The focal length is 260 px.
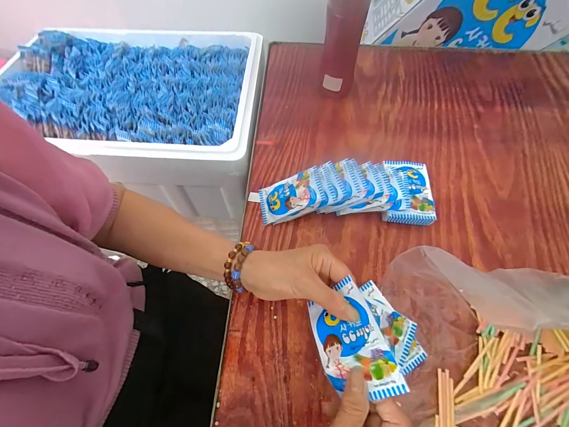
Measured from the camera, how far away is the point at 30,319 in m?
0.181

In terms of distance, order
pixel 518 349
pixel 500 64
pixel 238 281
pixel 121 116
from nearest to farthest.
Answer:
pixel 238 281 → pixel 518 349 → pixel 121 116 → pixel 500 64

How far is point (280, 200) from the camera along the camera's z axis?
406 millimetres

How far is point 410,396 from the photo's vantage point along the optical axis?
0.297 m

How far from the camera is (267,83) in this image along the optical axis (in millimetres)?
580

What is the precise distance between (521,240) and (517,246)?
1.5 centimetres

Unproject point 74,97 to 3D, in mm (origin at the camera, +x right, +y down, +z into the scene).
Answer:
(-440, -243, 552)

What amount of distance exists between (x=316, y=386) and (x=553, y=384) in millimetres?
268

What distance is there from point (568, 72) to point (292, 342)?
0.818 metres

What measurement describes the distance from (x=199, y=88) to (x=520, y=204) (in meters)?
0.637

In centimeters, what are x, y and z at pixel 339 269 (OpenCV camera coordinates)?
(5.8, 5.8, 27.4)

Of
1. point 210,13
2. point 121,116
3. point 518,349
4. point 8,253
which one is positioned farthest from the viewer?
point 210,13

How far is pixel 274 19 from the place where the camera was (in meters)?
0.924

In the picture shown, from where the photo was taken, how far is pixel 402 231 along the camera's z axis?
1.311 feet

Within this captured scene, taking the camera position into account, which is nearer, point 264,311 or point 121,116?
point 264,311

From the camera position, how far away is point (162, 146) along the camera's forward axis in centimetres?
45.5

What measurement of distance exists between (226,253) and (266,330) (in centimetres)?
12.0

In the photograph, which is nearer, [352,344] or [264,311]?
[352,344]

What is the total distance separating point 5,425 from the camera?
16.1 centimetres

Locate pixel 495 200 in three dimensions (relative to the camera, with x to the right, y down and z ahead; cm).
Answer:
(34.2, -2.0, 42.6)

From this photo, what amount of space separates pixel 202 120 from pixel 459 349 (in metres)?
0.551

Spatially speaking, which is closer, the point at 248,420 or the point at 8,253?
the point at 8,253

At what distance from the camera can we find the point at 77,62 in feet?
2.070
